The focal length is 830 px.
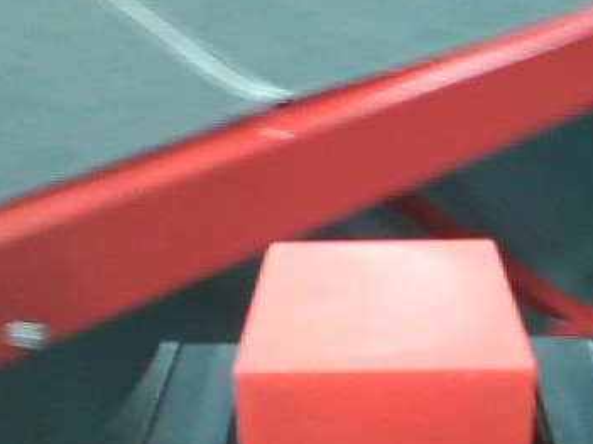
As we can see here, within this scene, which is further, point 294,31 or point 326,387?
point 294,31

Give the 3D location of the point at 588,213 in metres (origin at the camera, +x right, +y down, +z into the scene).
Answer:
(0.605, -0.017, 1.691)

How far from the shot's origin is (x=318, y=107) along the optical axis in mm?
661

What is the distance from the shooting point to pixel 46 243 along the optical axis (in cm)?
54.0

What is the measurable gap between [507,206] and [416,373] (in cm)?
170.0

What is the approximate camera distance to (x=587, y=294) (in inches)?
58.75

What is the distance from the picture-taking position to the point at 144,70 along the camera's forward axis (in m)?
0.72

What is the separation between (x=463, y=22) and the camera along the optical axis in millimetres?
789

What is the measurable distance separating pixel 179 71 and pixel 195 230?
188mm

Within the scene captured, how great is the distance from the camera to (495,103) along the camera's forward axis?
723 mm

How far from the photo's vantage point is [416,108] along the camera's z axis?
674 mm

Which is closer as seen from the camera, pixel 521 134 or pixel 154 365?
pixel 154 365

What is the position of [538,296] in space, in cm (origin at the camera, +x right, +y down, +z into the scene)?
(41.8, 12.9, 142.9)

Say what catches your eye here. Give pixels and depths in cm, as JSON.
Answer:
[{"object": "magnetic block", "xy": [386, 414], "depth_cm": 9.6}]

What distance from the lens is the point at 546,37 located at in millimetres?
746

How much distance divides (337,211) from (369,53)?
0.551ft

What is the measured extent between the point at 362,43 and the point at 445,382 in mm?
692

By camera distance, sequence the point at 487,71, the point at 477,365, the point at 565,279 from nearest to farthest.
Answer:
the point at 477,365
the point at 487,71
the point at 565,279
